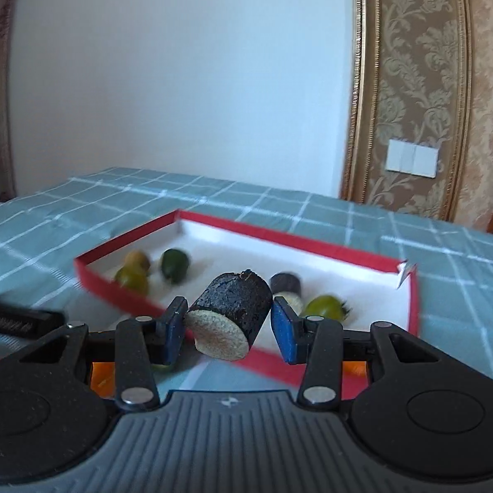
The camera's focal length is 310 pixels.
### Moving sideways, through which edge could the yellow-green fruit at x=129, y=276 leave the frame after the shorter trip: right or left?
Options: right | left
left

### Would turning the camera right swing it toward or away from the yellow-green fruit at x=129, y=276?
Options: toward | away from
away from

